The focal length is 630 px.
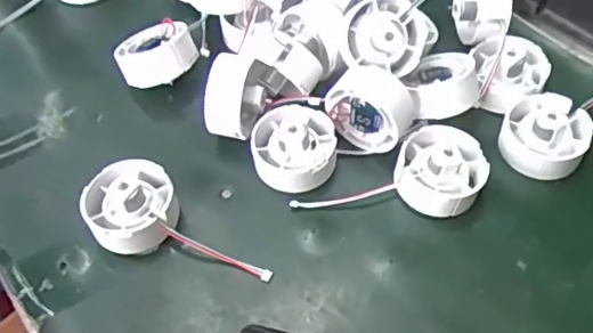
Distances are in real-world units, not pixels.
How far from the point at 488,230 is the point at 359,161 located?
9.5 centimetres

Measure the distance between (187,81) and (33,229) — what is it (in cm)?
14.9

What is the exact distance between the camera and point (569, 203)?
1.328 feet

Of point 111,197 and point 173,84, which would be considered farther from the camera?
point 173,84

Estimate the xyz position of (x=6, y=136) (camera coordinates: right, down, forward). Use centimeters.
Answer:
(-20.9, -2.2, 45.7)

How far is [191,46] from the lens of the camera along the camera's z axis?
0.455 metres

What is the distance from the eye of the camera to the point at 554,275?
1.234 feet

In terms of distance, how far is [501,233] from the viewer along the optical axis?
0.397 metres

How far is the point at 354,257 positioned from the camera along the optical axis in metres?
0.385

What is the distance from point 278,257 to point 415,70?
0.159 m

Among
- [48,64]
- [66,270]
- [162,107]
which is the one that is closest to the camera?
[66,270]

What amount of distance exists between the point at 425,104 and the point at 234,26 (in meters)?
0.163

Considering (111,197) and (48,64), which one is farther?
(48,64)

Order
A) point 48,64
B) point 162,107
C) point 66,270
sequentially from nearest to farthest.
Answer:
1. point 66,270
2. point 162,107
3. point 48,64

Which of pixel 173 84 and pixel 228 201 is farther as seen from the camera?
pixel 173 84

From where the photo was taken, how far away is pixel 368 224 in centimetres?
39.9

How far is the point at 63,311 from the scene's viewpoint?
14.53 inches

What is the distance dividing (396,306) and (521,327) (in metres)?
0.070

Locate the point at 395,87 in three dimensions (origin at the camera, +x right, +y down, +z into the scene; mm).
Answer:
(61, -49, 394)

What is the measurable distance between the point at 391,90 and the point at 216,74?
111mm

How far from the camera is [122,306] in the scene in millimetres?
374

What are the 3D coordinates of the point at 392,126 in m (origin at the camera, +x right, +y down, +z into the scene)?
(0.061, -0.026, 0.400)

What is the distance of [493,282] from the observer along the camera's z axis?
0.373 metres
